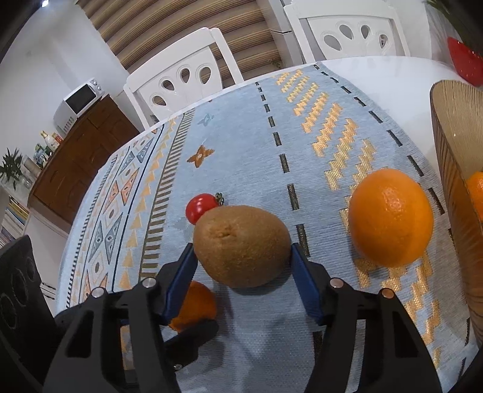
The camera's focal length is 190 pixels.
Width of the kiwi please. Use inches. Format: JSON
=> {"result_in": 2.2}
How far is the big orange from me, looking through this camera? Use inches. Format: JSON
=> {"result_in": 2.6}
